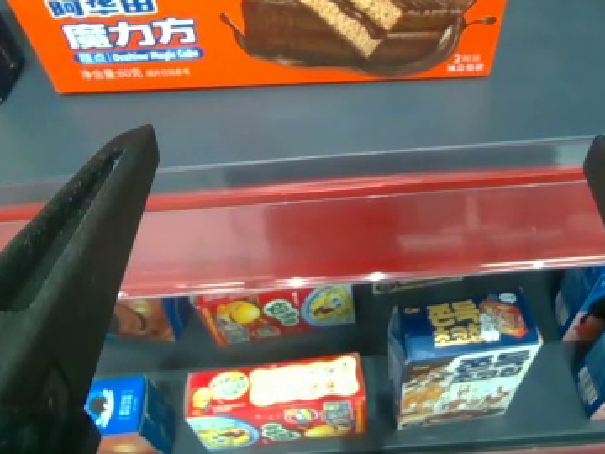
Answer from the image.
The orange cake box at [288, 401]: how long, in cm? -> 14.0 centimetres
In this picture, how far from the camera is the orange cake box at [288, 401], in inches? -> 16.6 inches
